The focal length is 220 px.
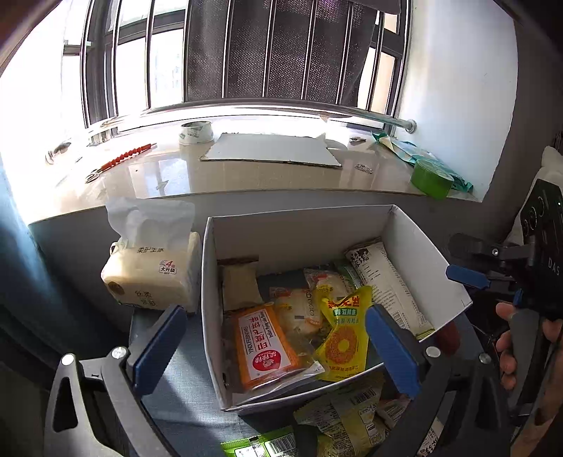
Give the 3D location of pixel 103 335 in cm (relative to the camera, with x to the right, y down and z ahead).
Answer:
(-47.9, 25.4, 41.3)

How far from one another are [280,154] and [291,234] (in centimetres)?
21.1

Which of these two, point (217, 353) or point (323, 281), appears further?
point (323, 281)

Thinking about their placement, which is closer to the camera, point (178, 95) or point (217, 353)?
point (217, 353)

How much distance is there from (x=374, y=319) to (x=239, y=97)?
2.314 feet

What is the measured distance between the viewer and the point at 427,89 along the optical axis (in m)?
0.522

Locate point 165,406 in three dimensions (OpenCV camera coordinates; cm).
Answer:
(-13.1, 19.1, 17.4)

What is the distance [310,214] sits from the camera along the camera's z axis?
0.280 metres

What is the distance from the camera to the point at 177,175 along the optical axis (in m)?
0.333

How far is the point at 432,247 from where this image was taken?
0.802 ft

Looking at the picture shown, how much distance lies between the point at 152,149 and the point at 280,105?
40.8 cm

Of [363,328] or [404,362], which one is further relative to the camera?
[363,328]

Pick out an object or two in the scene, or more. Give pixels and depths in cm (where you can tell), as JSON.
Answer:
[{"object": "green tape roll", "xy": [431, 177], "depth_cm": 35.5}, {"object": "long white pack", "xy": [387, 281], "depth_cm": 27.8}, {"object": "orange flying-cake pack", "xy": [264, 347], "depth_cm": 18.7}, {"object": "tissue pack", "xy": [151, 270], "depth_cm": 22.9}, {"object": "white cardboard box", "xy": [210, 281]}, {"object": "yellow snack bag", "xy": [343, 337], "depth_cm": 22.3}]

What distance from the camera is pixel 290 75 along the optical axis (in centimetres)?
53.6

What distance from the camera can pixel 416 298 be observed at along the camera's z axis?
0.900 ft

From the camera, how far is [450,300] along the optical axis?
8.19 inches

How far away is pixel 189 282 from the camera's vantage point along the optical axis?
0.246 metres

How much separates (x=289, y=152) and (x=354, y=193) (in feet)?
0.577
